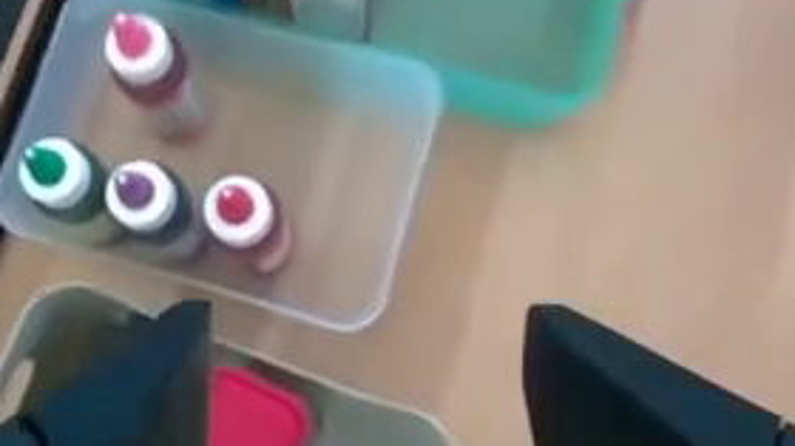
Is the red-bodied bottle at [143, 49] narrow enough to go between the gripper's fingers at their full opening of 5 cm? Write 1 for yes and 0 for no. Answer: 1
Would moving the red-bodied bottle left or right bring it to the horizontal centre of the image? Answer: Right
